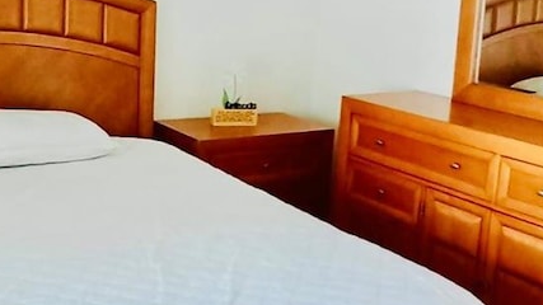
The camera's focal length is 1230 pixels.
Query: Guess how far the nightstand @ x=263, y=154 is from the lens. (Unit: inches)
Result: Roughly 172.0 in.
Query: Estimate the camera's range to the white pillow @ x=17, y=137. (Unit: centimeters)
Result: Roughly 385.1 cm.
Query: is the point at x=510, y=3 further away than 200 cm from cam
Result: Yep.
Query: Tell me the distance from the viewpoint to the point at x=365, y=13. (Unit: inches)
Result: Roughly 171.7 in.
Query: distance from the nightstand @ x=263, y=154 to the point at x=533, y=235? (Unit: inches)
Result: Roughly 43.9 in.
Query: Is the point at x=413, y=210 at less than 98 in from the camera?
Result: Nope.
